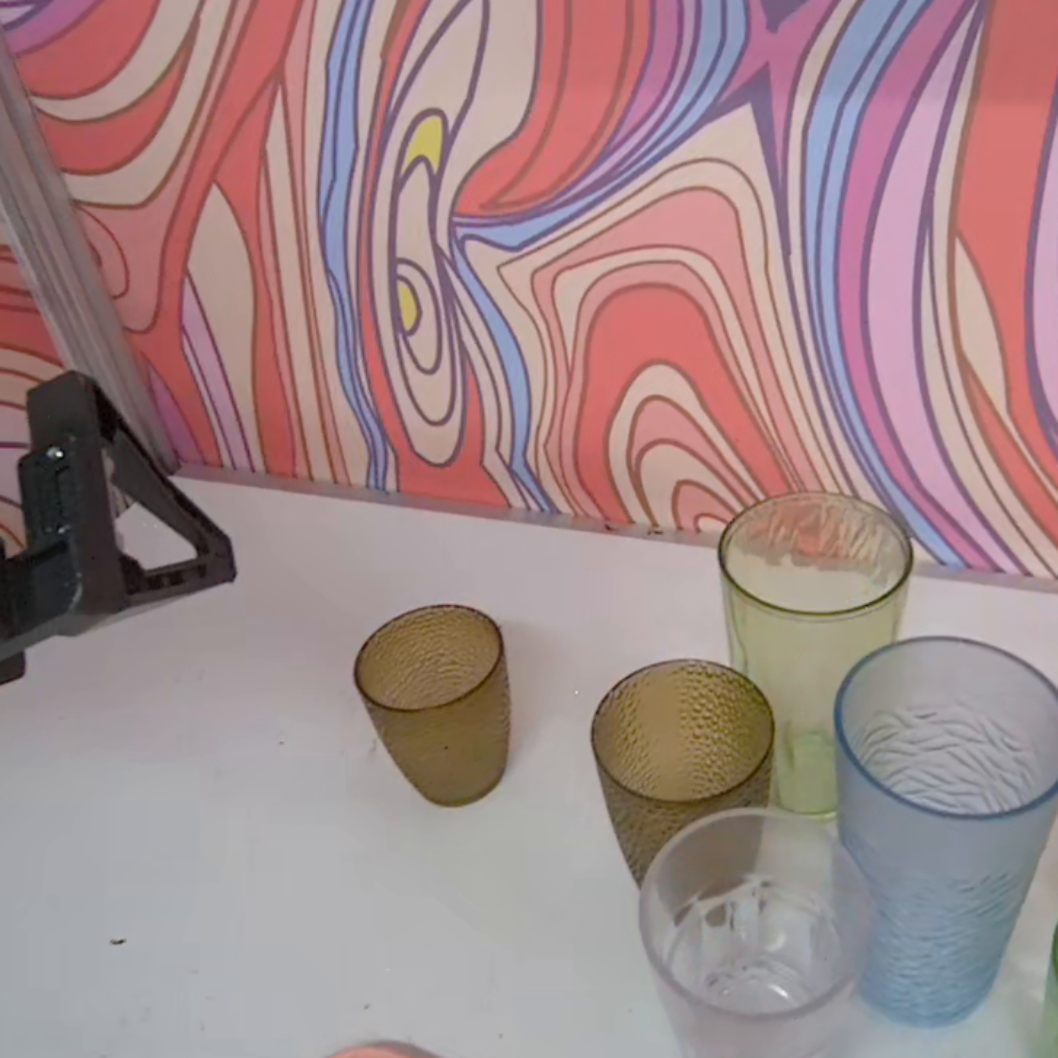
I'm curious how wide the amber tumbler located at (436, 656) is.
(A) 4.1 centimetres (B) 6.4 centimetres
(B) 6.4 centimetres
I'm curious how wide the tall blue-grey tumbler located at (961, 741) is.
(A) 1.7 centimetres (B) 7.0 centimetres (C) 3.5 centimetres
(B) 7.0 centimetres
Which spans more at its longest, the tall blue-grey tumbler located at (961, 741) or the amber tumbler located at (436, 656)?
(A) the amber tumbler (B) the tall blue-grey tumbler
(B) the tall blue-grey tumbler
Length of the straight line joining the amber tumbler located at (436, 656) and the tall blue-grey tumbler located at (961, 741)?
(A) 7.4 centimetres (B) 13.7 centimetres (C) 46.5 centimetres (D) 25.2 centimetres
(D) 25.2 centimetres
